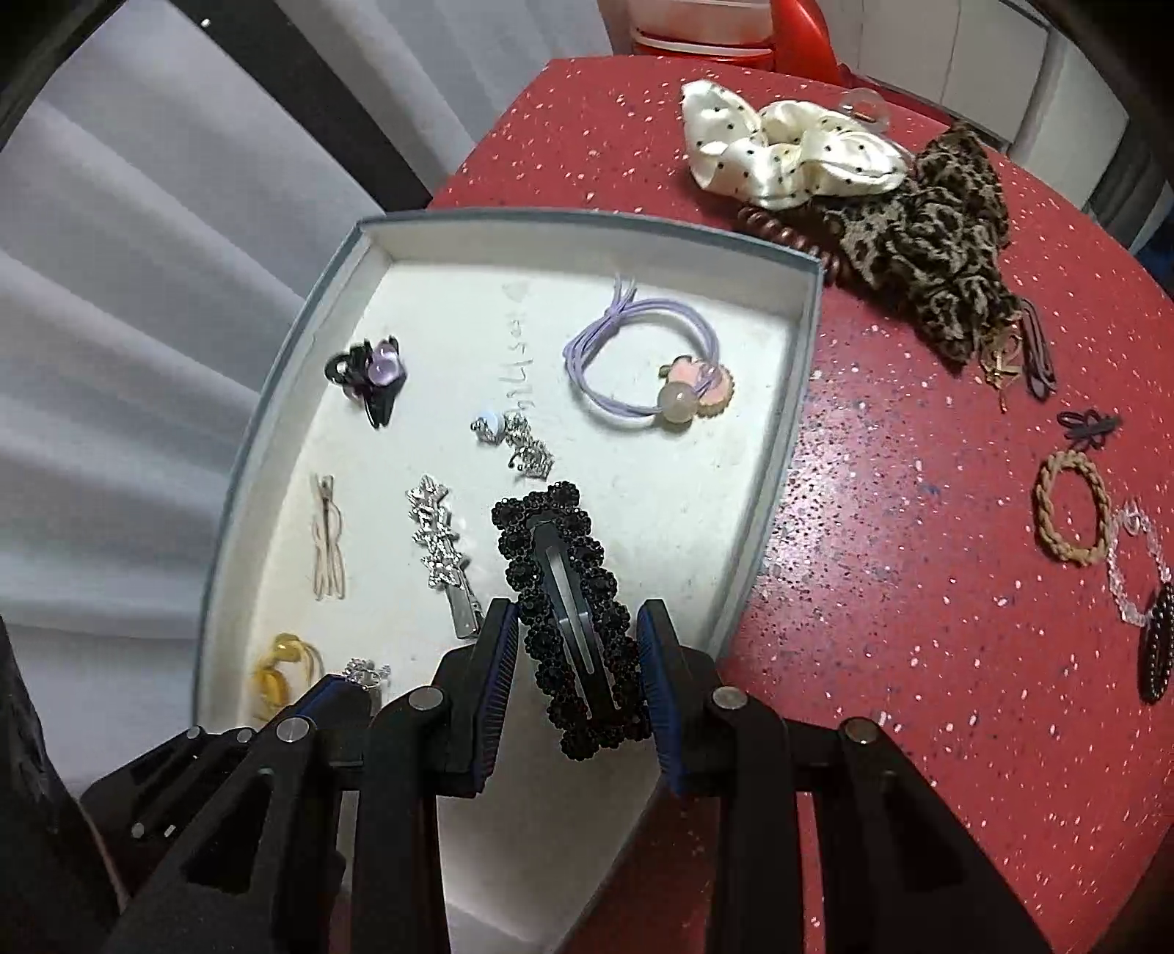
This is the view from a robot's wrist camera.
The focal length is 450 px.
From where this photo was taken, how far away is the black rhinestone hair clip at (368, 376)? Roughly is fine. About 17 centimeters
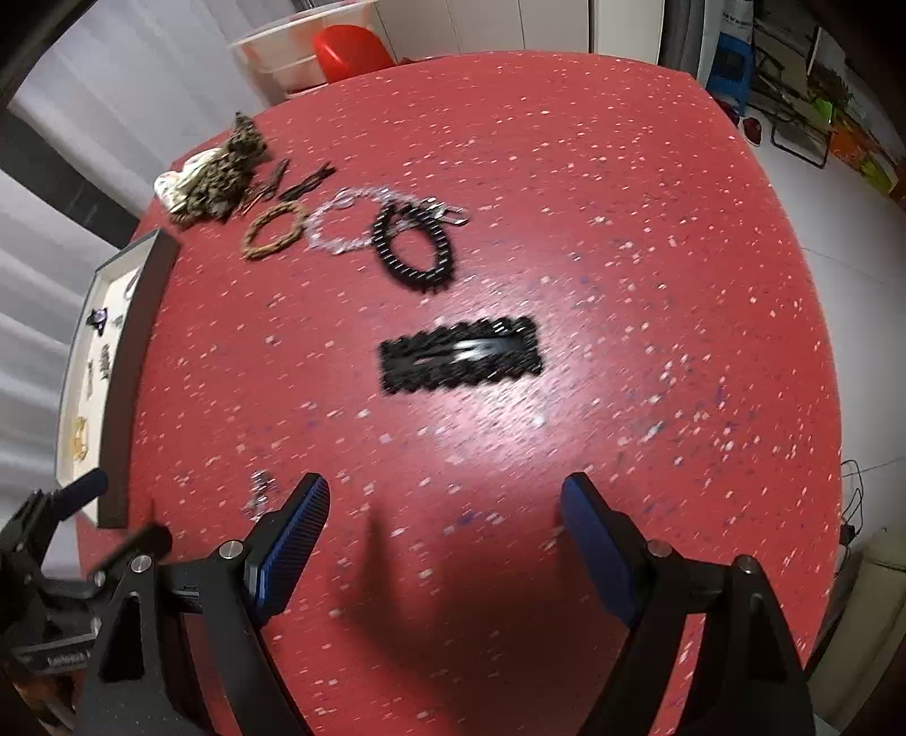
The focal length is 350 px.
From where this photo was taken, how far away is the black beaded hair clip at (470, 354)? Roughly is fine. About 16 centimeters
